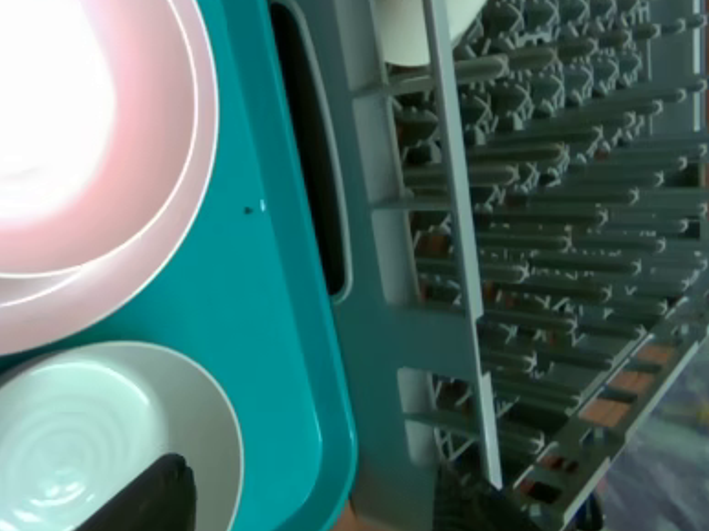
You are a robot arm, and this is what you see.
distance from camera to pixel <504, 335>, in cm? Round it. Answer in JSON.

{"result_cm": 43}

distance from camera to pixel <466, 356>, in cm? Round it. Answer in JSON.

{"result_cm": 28}

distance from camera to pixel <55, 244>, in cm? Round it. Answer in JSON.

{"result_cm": 20}

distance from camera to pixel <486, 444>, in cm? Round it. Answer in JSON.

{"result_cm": 29}

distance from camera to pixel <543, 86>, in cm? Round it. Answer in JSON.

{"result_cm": 46}

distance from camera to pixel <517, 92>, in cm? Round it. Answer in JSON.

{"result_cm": 42}

